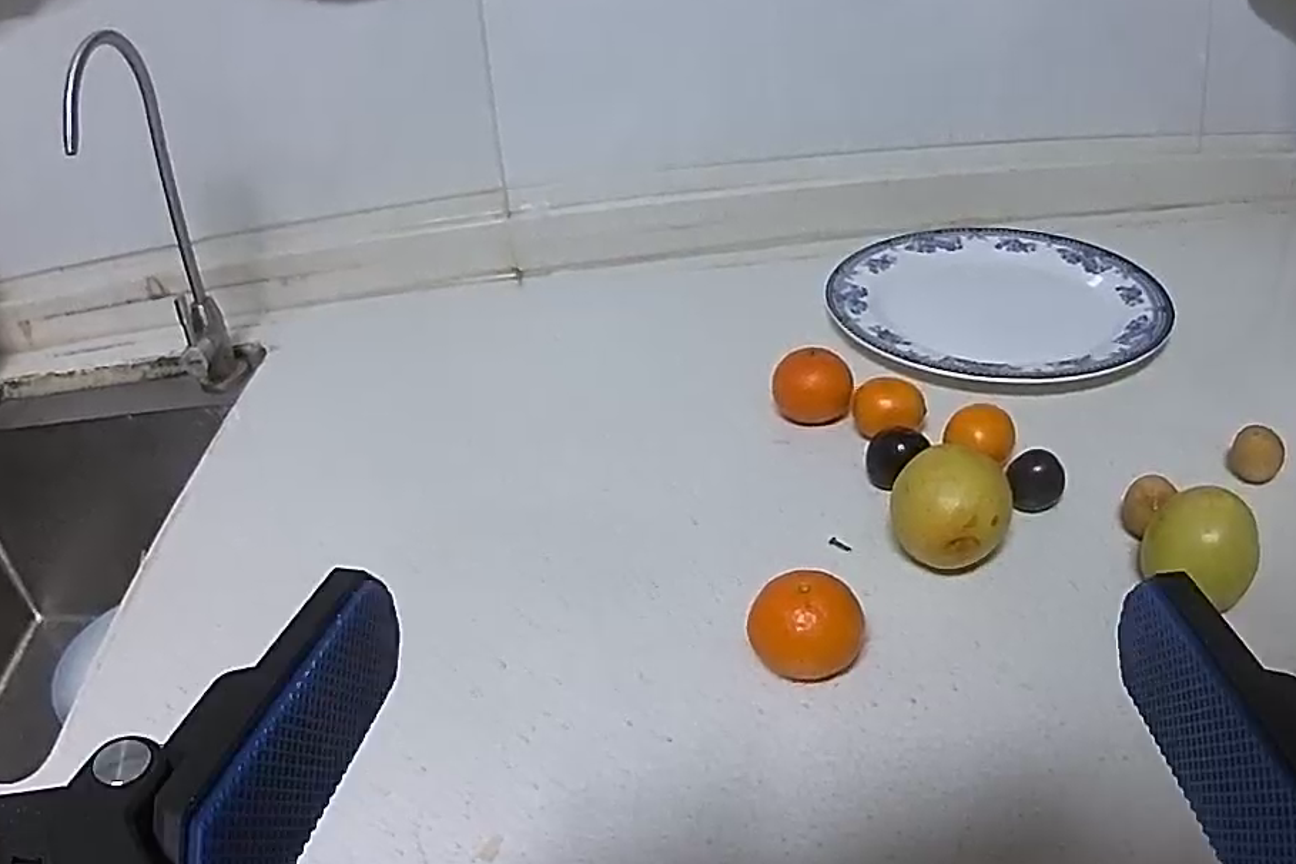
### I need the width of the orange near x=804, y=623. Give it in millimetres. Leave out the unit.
39

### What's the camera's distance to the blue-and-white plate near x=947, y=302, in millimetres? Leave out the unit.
544

